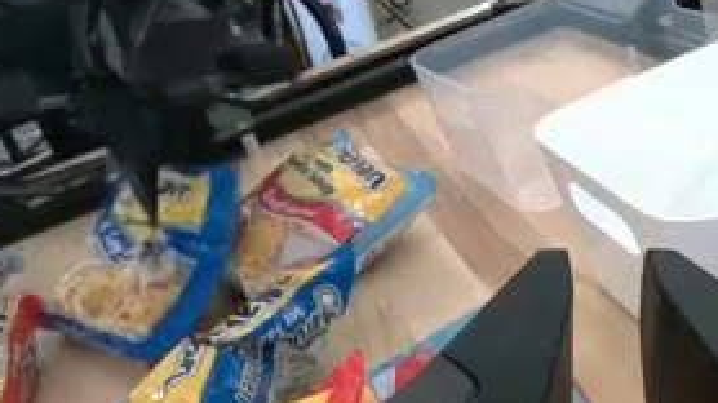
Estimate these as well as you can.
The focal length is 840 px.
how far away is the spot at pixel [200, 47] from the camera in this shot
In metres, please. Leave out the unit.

0.494

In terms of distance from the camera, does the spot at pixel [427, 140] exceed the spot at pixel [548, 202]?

Yes.

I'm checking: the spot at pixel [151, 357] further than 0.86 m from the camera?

No.

